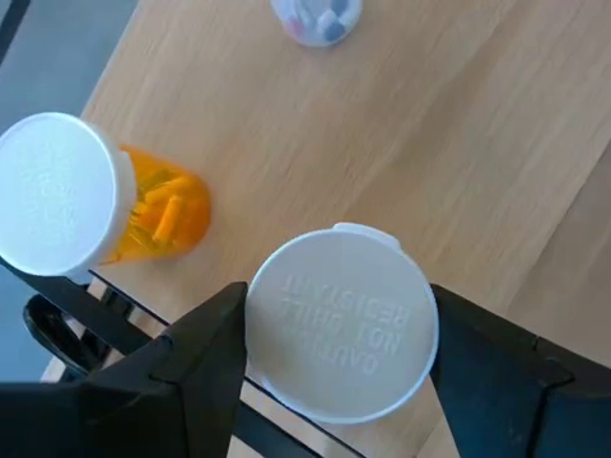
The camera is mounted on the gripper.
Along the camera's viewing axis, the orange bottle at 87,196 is 10.5 centimeters out.
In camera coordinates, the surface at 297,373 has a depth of 9.1 centimeters.
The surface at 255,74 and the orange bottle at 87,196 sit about 9.3 centimeters from each other.
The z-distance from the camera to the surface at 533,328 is 28.3 centimeters.
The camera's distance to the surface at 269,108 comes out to 17.0 centimeters.
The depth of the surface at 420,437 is 15.0 centimeters.
